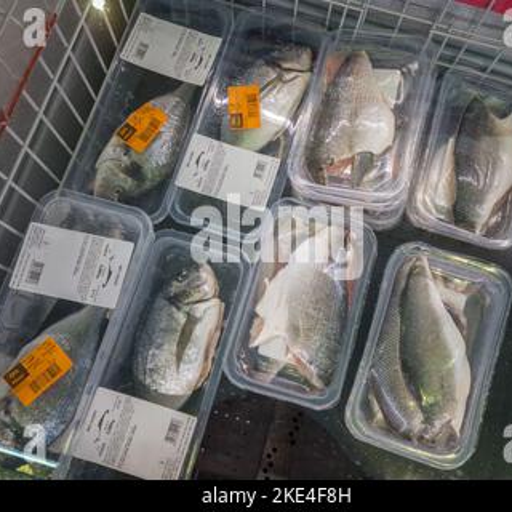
The orange price sticker at (39, 372) sits 0.74 m from the camera.
Along the camera's viewing axis, the label with barcode lines at (135, 437) is 0.72 m out.
Relative to the camera, the clear plastic tray at (29, 327) sits at a depth of 0.76 m.
